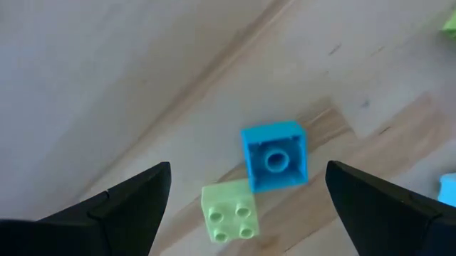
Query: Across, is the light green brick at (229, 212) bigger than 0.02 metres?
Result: Yes.
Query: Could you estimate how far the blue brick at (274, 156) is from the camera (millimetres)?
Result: Estimated at 128 millimetres.
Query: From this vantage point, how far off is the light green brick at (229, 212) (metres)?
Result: Close to 0.138 metres.
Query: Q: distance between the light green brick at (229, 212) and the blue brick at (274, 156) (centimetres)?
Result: Just about 4.4 centimetres.
